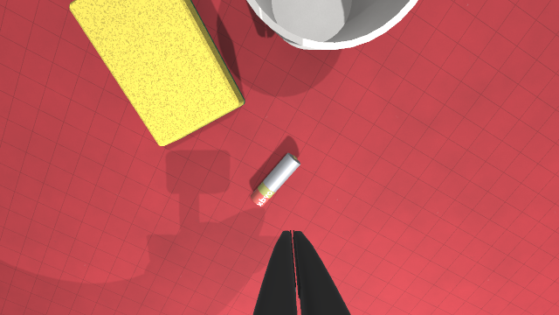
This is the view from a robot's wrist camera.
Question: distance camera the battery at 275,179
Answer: 20 cm

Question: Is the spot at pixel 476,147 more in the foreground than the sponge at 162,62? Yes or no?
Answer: no

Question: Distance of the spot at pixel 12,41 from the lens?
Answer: 18 cm

